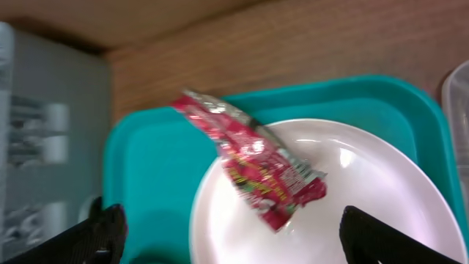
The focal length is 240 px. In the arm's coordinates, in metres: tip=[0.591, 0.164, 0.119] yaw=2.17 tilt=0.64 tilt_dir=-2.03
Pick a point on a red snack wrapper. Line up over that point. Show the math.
Red snack wrapper: pixel (275, 180)
Spot straight below the gripper: (274, 190)
Error right in the picture ≈ 0.001 m
Error up in the picture ≈ 0.007 m
Picture right, in the arm's axes = (cos(yaw), sin(yaw)) = (cos(2.17), sin(2.17)) = (-0.564, 0.826)
Picture up, in the arm's axes = (-sin(yaw), cos(yaw)) = (-0.826, -0.564)
Move = error right × picture right + error up × picture up = 0.001 × (-0.564, 0.826) + 0.007 × (-0.826, -0.564) = (-0.006, -0.003) m
Goal = tip + move = (0.591, 0.164) + (-0.006, -0.003) = (0.585, 0.161) m
Distance to move = √((-0.006)² + (-0.003)²) = 0.007 m
Lined up before moving (within 0.02 m)? 0.007 < 0.02, so yes
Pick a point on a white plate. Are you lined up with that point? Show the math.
White plate: pixel (377, 182)
Spot straight below the gripper: (274, 190)
Error right in the picture ≈ 0.072 m
Error up in the picture ≈ 0.006 m
Picture right, in the arm's axes = (cos(yaw), sin(yaw)) = (cos(2.17), sin(2.17)) = (-0.564, 0.826)
Picture up, in the arm's axes = (-sin(yaw), cos(yaw)) = (-0.826, -0.564)
Move = error right × picture right + error up × picture up = 0.072 × (-0.564, 0.826) + 0.006 × (-0.826, -0.564) = (-0.046, 0.056) m
Goal = tip + move = (0.591, 0.164) + (-0.046, 0.056) = (0.545, 0.220) m
Distance to move = √((-0.046)² + 0.056²) = 0.072 m
Lined up (within 0.02 m)? 0.072 ≥ 0.02, so no
